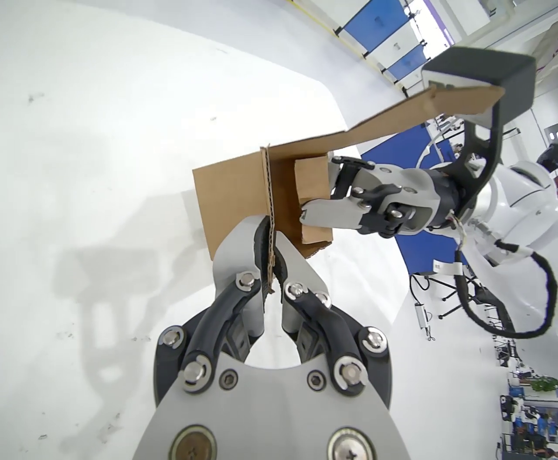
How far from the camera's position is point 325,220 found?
0.162 meters

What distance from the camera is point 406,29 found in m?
3.584

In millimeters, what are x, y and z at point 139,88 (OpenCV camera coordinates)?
(-143, -159, 214)

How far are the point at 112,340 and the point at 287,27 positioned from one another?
3.142 m

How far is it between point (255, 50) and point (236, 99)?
190.7 centimetres

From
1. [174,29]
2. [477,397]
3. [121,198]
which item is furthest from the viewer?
[477,397]

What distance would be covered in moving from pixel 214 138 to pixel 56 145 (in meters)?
0.156

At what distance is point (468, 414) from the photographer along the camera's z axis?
8.672 feet

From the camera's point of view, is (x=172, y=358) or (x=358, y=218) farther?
(x=358, y=218)

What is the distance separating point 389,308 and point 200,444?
48.5 cm

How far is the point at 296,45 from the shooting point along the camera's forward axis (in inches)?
86.31

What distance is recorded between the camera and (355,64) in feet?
11.560

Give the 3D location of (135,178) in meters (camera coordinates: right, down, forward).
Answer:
(-0.127, -0.053, 0.190)

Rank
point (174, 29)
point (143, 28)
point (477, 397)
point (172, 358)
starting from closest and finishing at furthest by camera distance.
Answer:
1. point (172, 358)
2. point (143, 28)
3. point (174, 29)
4. point (477, 397)

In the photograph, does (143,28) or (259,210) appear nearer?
(259,210)

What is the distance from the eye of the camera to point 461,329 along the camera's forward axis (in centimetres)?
321.1

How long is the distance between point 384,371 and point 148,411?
0.182 metres

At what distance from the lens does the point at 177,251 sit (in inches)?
7.81

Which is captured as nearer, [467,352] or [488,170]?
[488,170]

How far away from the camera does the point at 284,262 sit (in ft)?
0.334

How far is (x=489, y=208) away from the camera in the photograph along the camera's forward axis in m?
0.181

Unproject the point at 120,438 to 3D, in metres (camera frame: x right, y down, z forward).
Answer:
(-0.109, 0.145, 0.134)

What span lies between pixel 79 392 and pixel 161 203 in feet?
0.519
